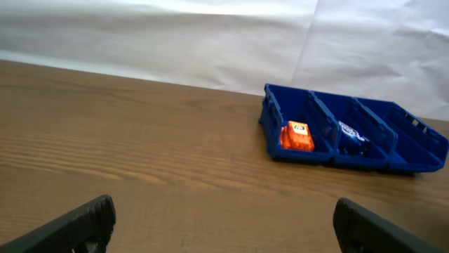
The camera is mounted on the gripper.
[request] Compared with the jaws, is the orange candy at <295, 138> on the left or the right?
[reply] right
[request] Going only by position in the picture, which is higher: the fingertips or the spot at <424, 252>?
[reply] the fingertips
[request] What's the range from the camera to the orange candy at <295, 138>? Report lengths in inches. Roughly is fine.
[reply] 15
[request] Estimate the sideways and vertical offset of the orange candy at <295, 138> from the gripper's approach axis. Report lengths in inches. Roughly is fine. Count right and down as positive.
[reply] [4, 5]
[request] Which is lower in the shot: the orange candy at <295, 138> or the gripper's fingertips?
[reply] the gripper's fingertips
